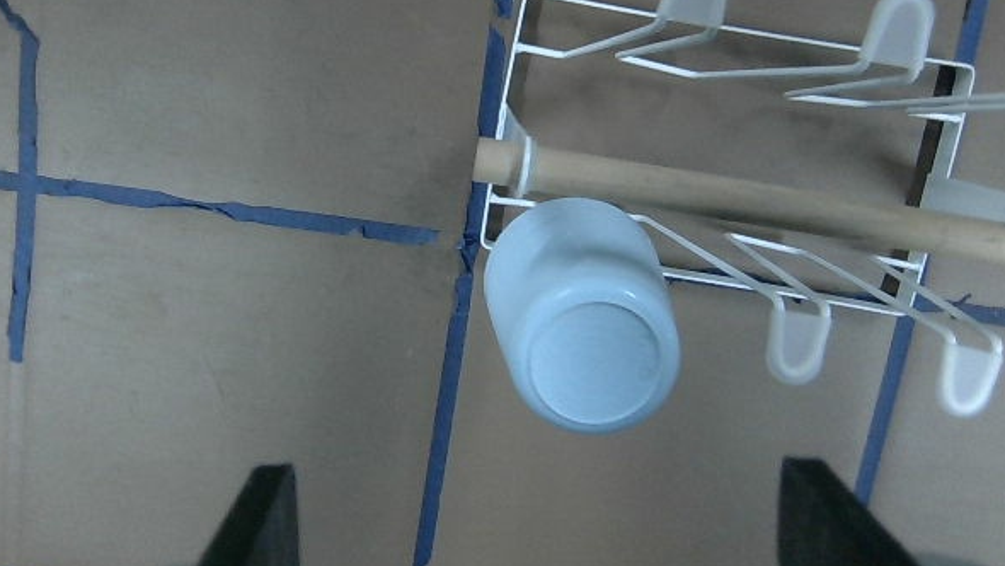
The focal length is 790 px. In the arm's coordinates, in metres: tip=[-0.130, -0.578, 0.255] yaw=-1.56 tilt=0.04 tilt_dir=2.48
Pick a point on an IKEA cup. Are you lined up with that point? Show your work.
IKEA cup: at (576, 292)
Going straight down, the gripper lands at: (521, 332)
Gap right in the image ≈ 0.018 m
Gap up in the image ≈ 0.014 m
Image right, in the arm's axes = (cos(yaw), sin(yaw)) = (cos(-1.56), sin(-1.56)) = (0.011, -1.000)
Image up, in the arm's axes = (-sin(yaw), cos(yaw)) = (1.000, 0.011)
Move = gap right × image right + gap up × image up = 0.018 × (0.011, -1.000) + 0.014 × (1.000, 0.011) = (0.014, -0.018) m
Target = tip + move = (-0.130, -0.578) + (0.014, -0.018) = (-0.116, -0.596) m
Length of the move = √(0.014² + (-0.018)²) = 0.023 m
Lined up (within 0.02 m)? 0.023 ≥ 0.02, so no
